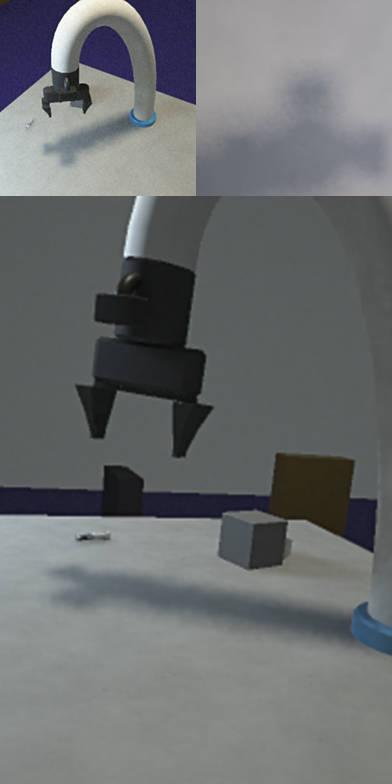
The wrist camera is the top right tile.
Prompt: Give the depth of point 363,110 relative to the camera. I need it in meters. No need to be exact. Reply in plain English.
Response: Point 363,110 is at a depth of 0.25 m.

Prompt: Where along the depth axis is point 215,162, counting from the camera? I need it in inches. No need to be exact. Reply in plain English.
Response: The camera is separated from point 215,162 by 10 in.

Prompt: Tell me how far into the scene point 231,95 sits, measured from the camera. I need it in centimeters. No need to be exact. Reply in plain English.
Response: Point 231,95 appears at a camera distance of 25 cm.

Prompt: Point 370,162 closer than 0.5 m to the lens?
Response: yes

